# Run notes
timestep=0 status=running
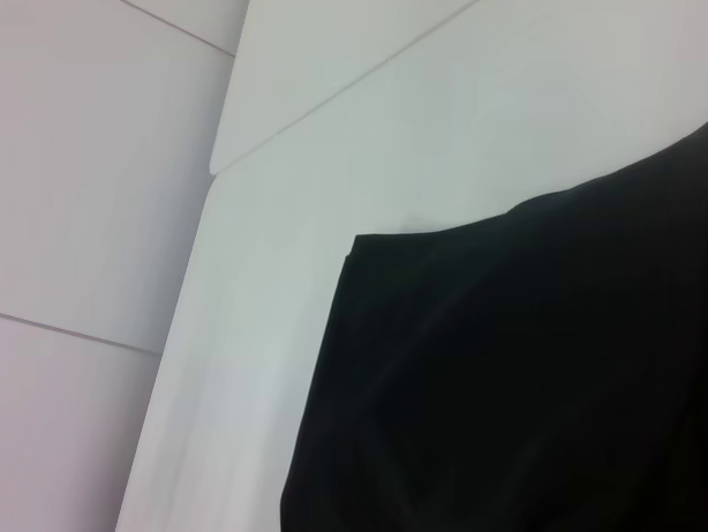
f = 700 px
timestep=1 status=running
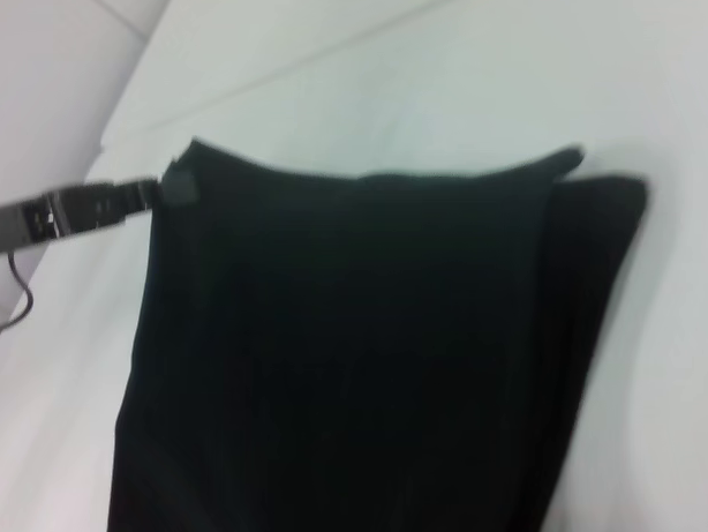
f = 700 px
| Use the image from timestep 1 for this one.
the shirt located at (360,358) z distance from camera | 32.7 cm |
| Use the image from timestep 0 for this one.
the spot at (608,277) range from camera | 28.0 cm |
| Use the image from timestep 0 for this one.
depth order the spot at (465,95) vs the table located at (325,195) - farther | The table located at (325,195) |
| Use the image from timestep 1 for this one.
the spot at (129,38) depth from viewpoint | 93.8 cm |
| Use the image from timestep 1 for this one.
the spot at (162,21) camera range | 92.4 cm |
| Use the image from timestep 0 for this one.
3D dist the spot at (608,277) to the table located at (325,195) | 29.6 cm |
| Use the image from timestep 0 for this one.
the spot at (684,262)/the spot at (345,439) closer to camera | The spot at (684,262) |
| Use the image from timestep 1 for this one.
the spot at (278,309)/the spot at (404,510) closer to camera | The spot at (404,510) |
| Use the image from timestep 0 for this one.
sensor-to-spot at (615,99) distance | 31.6 cm |
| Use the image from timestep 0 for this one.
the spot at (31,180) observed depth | 76.7 cm |
